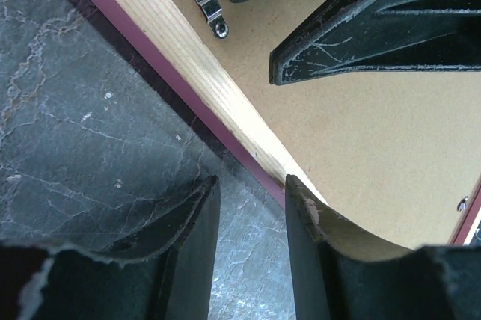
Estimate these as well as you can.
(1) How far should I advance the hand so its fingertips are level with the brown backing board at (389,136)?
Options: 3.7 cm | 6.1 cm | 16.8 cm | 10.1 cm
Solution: 6.1 cm
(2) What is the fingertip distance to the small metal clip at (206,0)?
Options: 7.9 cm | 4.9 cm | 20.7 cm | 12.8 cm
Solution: 7.9 cm
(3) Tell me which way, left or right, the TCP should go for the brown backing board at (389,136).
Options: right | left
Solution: right
